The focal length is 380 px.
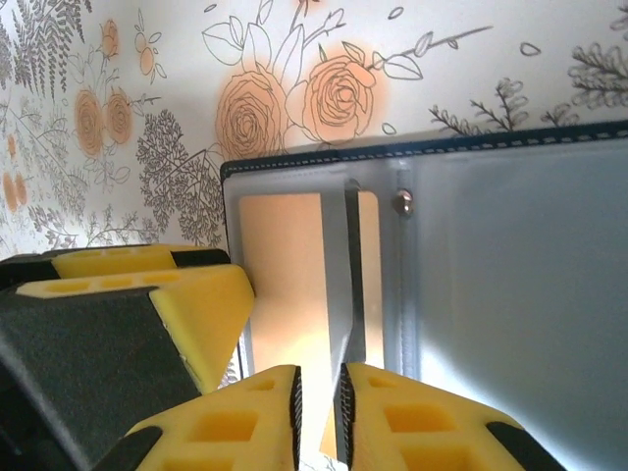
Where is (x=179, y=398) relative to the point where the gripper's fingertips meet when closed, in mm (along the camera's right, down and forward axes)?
(-39, 9, 10)

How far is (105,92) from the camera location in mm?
212

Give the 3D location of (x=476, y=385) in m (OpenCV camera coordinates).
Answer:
(0.043, 0.040, 0.102)

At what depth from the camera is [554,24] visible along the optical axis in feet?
0.26

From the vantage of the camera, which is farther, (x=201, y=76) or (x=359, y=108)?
(x=201, y=76)

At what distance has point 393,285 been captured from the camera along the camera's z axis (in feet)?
0.37

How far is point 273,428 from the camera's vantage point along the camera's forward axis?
62 millimetres

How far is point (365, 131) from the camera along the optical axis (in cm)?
11.3

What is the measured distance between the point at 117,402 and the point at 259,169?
0.09m

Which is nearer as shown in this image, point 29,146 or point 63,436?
point 63,436

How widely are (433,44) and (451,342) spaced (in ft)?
0.26

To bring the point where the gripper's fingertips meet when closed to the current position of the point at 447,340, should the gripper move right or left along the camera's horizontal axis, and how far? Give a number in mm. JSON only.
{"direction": "right", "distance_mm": 35}

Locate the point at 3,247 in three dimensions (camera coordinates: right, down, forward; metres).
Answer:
(-0.359, 0.014, 0.433)

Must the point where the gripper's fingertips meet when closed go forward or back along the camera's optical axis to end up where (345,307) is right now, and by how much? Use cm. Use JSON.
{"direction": "forward", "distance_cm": 2.8}

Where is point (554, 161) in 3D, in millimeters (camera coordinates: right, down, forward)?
(53, -16, 84)

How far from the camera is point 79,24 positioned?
0.716 ft

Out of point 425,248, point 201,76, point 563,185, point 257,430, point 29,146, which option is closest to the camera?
point 257,430

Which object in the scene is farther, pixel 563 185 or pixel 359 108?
pixel 359 108

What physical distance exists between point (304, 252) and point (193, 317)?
4.1 centimetres

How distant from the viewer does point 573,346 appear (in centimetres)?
8.7

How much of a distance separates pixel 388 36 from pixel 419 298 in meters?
0.07

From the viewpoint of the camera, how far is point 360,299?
11.8cm

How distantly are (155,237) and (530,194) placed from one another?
0.18 metres

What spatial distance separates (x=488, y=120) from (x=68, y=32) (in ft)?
0.84

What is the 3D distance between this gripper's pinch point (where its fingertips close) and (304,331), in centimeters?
4.0

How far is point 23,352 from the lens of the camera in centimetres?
8.6

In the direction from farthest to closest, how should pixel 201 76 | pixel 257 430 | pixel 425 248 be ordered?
pixel 201 76
pixel 425 248
pixel 257 430
